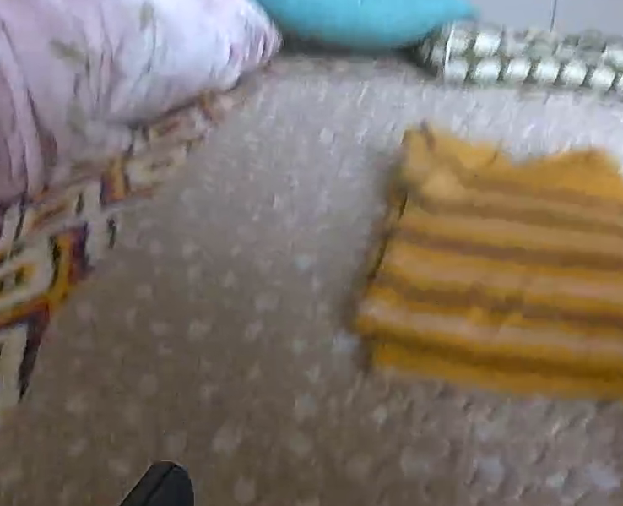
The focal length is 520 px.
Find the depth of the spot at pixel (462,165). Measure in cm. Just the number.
38.8

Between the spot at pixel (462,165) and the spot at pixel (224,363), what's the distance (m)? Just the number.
0.231

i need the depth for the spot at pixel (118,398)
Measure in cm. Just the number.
27.8

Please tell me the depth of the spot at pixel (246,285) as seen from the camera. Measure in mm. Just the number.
368

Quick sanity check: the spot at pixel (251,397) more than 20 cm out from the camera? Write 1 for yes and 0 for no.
1

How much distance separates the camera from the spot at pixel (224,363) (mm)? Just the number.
304

